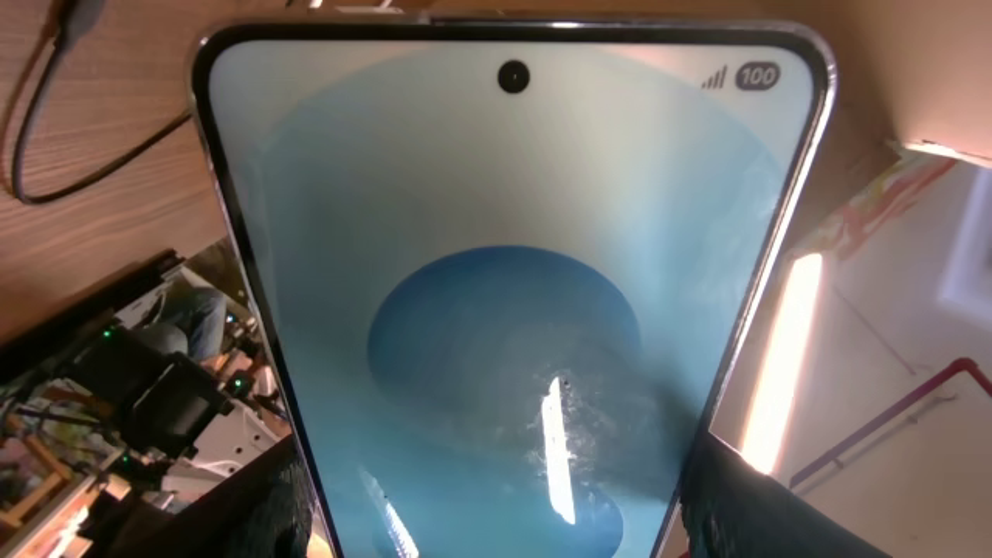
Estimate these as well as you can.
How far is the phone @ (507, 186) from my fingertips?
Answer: Around 2 in.
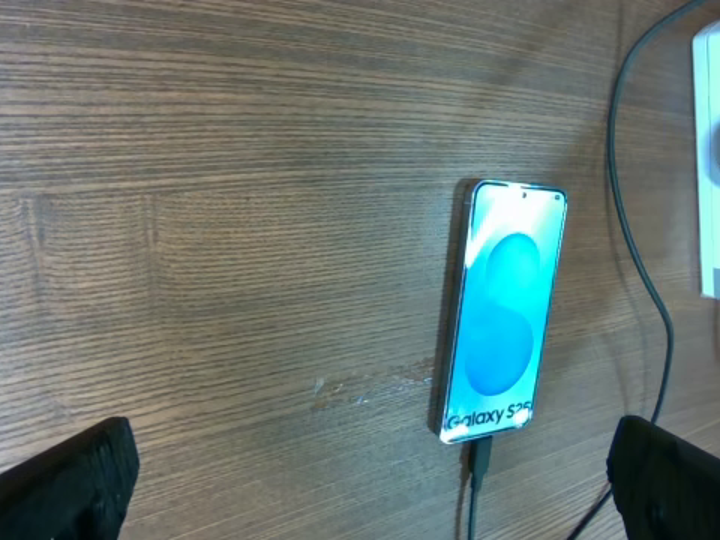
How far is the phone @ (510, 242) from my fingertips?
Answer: Around 7 in.
